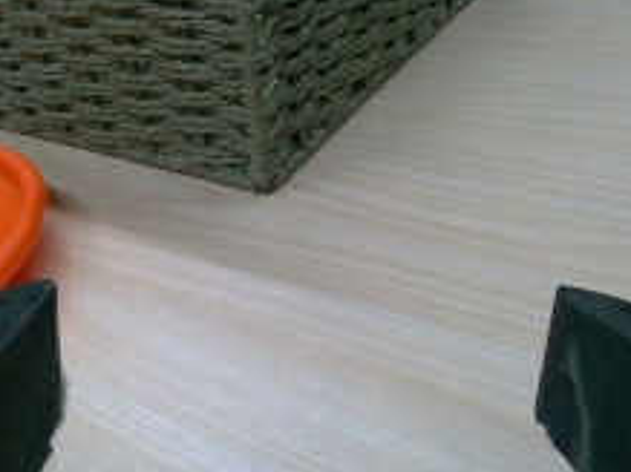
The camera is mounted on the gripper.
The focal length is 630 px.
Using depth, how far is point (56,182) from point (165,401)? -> Around 0.138 meters.
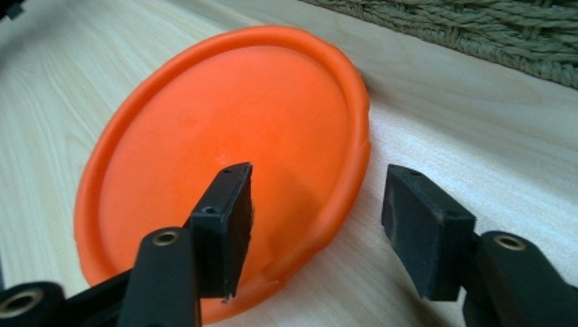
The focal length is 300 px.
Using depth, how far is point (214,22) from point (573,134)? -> Around 0.219 meters.
